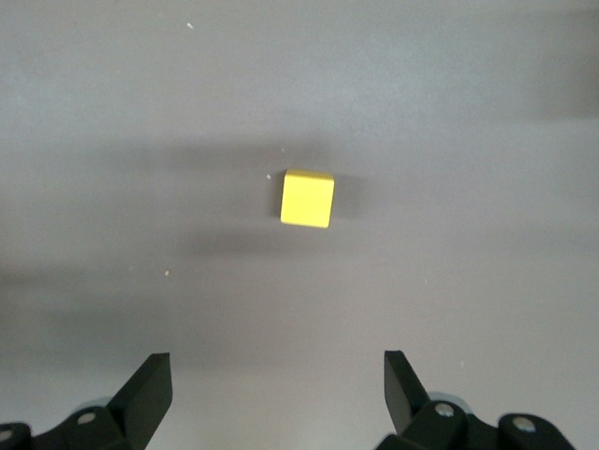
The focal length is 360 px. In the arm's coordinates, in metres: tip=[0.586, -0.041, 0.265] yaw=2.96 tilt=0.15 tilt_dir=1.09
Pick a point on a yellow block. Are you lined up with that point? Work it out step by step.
Yellow block: pixel (306, 205)
Going straight down, the gripper lands at: (300, 218)
Error right in the image ≈ 0.008 m
Error up in the image ≈ 0.026 m
Image right, in the arm's axes = (cos(yaw), sin(yaw)) = (cos(2.96), sin(2.96)) = (-0.984, 0.181)
Image up, in the arm's axes = (-sin(yaw), cos(yaw)) = (-0.181, -0.984)
Move = error right × image right + error up × image up = 0.008 × (-0.984, 0.181) + 0.026 × (-0.181, -0.984) = (-0.013, -0.024) m
Target = tip + move = (0.586, -0.041) + (-0.013, -0.024) = (0.573, -0.065) m
Length of the move = √((-0.013)² + (-0.024)²) = 0.027 m
Lined up (within 0.02 m)? 0.027 ≥ 0.02, so no
